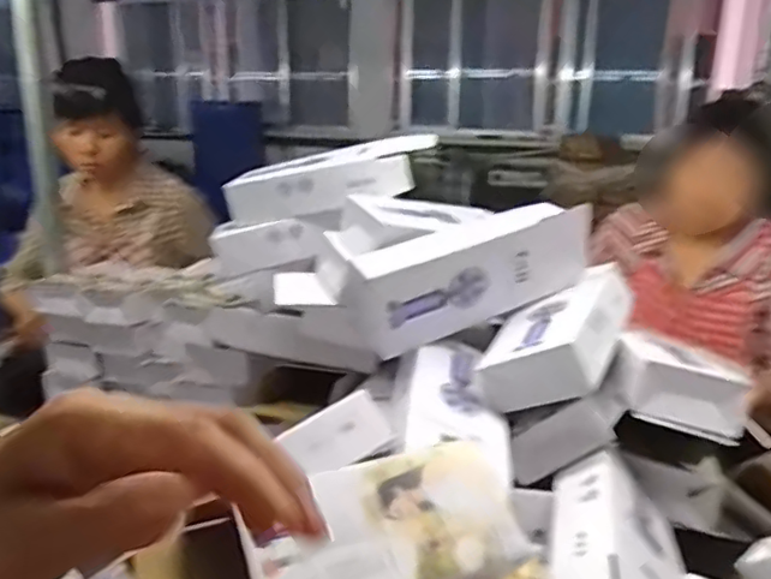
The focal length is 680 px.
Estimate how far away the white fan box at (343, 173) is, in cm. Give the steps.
Edges: (223, 192), (438, 142)
Real span ~ 26.2 cm
Span in the image = sqrt((438 - 223)**2 + (192 - 142)**2) = 221 px
Distance = focal length * real span / span in the image = 680 * 26.2 / 221 = 80.6 cm
